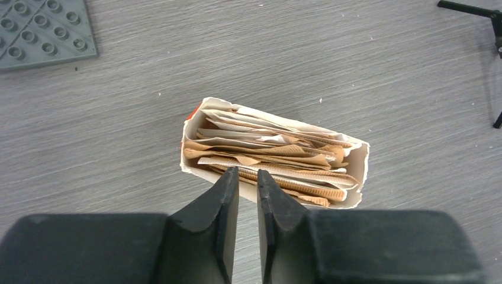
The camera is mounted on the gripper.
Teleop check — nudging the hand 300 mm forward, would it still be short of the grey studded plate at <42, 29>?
No.

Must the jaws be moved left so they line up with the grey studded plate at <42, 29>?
Yes.

